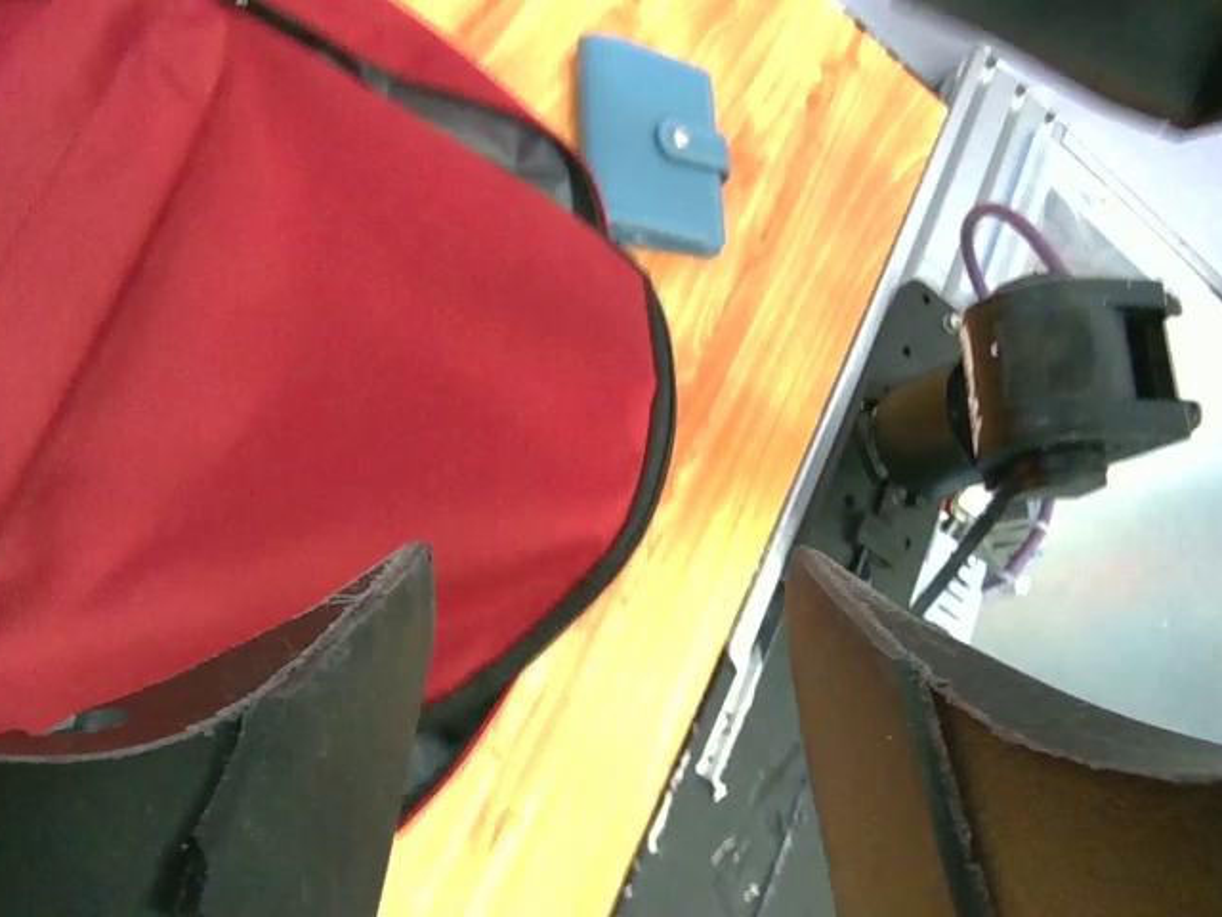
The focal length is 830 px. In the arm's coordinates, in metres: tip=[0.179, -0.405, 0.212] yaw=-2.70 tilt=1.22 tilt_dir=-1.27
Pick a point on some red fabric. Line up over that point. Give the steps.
Red fabric: pixel (216, 344)
Where the gripper would land: (417, 645)
Error right in the picture ~ -0.084 m
Error up in the picture ~ 0.091 m
Picture right, in the arm's axes = (cos(yaw), sin(yaw)) = (cos(-2.70), sin(-2.70)) = (-0.904, -0.427)
Picture up, in the arm's axes = (-sin(yaw), cos(yaw)) = (0.427, -0.904)
Move = error right * picture right + error up * picture up = -0.084 * (-0.904, -0.427) + 0.091 * (0.427, -0.904) = (0.115, -0.046) m
Goal = tip + move = (0.179, -0.405) + (0.115, -0.046) = (0.294, -0.451) m
Distance to move = sqrt(0.115**2 + (-0.046)**2) = 0.124 m
Already lined up (within 0.02 m)? 0.124 >= 0.02, so no
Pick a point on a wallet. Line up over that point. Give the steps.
Wallet: pixel (650, 134)
Where the gripper would land: (417, 645)
Error right in the picture ~ 0.088 m
Error up in the picture ~ 0.249 m
Picture right, in the arm's axes = (cos(yaw), sin(yaw)) = (cos(-2.70), sin(-2.70)) = (-0.904, -0.427)
Picture up, in the arm's axes = (-sin(yaw), cos(yaw)) = (0.427, -0.904)
Move = error right * picture right + error up * picture up = 0.088 * (-0.904, -0.427) + 0.249 * (0.427, -0.904) = (0.027, -0.263) m
Goal = tip + move = (0.179, -0.405) + (0.027, -0.263) = (0.206, -0.668) m
Distance to move = sqrt(0.027**2 + (-0.263)**2) = 0.264 m
Already lined up (within 0.02 m)? 0.264 >= 0.02, so no
